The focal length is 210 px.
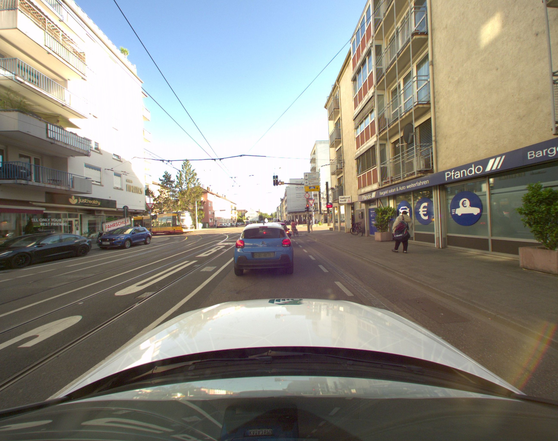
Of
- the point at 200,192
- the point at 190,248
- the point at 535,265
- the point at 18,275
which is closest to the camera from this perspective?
the point at 535,265

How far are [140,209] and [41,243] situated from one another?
14.2 m

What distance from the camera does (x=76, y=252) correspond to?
38.3 ft

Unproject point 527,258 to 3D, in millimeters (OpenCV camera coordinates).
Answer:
(5532, 877, 4711)

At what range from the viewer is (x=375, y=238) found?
11794 mm

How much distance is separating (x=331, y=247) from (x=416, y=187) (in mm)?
4930

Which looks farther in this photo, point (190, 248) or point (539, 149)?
point (190, 248)

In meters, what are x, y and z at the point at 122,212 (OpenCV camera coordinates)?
(-17.49, -0.69, 22.71)

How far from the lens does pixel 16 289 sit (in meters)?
5.33

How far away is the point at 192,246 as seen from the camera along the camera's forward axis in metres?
13.7

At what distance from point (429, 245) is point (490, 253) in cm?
242

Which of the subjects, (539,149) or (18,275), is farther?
(18,275)

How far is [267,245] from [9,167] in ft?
55.6

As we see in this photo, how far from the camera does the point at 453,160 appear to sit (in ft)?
24.7

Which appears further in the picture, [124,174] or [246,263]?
[124,174]

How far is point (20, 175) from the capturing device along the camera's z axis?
11240mm

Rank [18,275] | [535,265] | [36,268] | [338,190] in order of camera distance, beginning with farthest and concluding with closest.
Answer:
[338,190], [36,268], [18,275], [535,265]

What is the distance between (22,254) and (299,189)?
68505 millimetres

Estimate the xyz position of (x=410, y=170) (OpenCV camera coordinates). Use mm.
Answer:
(5548, -2085, 9107)

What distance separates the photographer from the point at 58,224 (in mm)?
15116

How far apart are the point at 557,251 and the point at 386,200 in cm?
804

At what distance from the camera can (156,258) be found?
9.24 metres

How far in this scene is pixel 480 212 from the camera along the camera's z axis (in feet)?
22.1
